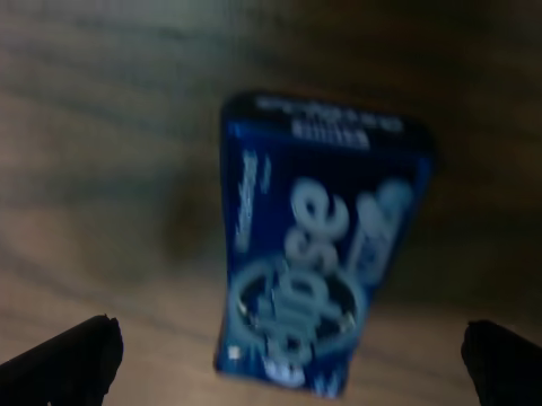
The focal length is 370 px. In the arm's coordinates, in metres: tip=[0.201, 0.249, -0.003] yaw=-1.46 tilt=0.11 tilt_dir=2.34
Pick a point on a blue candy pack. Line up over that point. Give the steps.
Blue candy pack: at (321, 281)
Going straight down, the gripper lands at: (297, 319)
Error right in the picture ~ 0.006 m
Error up in the picture ~ 0.018 m
Picture right, in the arm's axes = (cos(yaw), sin(yaw)) = (cos(-1.46), sin(-1.46)) = (0.111, -0.994)
Picture up, in the arm's axes = (-sin(yaw), cos(yaw)) = (0.994, 0.111)
Move = error right * picture right + error up * picture up = 0.006 * (0.111, -0.994) + 0.018 * (0.994, 0.111) = (0.019, -0.004) m
Goal = tip + move = (0.201, 0.249) + (0.019, -0.004) = (0.220, 0.245) m
Distance to move = sqrt(0.019**2 + (-0.004)**2) = 0.019 m
Already lined up (within 0.02 m)? 0.019 < 0.02, so yes
